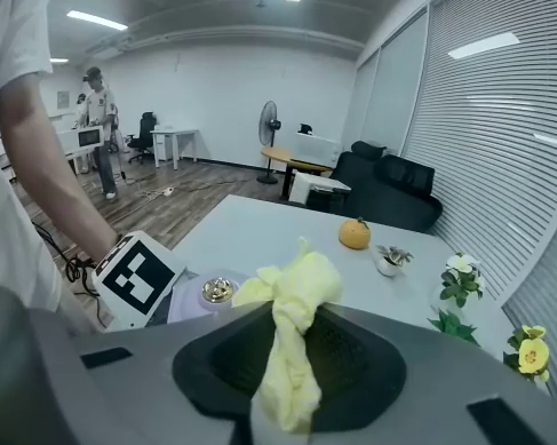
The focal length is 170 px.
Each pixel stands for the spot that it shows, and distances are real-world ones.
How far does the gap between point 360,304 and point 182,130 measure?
4.06 metres

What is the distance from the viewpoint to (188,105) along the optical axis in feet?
10.32

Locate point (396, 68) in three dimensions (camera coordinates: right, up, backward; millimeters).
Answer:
(1170, 1562, -1134)

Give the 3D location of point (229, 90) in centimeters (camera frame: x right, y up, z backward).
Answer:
(-104.5, 267.1, -293.8)

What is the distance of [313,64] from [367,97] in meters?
1.55

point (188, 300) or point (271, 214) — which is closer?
point (188, 300)

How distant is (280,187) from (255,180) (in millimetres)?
518

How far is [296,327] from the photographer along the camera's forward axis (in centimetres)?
9.5

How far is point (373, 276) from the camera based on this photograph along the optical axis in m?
0.40

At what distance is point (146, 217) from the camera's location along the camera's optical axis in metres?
1.71

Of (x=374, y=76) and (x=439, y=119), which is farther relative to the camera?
(x=374, y=76)

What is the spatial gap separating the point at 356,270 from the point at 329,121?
345.5cm

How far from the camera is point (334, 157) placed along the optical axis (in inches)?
61.60

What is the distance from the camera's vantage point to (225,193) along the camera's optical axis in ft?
8.22

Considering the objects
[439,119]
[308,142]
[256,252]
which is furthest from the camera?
[308,142]

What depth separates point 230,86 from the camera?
2.89 meters

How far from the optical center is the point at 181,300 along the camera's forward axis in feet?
0.37

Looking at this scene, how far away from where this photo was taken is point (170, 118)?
130.17 inches

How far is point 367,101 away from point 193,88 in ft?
11.43

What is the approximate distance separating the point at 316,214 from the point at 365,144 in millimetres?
1250

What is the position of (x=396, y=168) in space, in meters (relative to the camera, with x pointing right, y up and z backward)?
(0.684, 0.311, -0.846)

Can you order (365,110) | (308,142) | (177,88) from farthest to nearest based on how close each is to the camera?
(177,88) > (365,110) > (308,142)

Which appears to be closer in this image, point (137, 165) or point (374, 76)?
point (374, 76)
